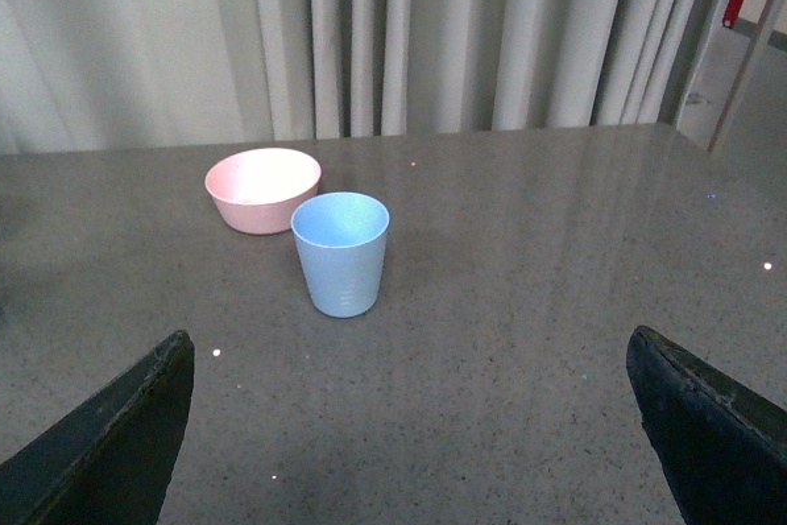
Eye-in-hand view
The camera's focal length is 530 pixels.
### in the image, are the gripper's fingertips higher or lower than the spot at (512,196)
lower

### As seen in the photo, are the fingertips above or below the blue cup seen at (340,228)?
below

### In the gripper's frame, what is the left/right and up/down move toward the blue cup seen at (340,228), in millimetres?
30 mm to the left, 158 mm down

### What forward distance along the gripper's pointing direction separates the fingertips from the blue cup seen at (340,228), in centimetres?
31.2 cm

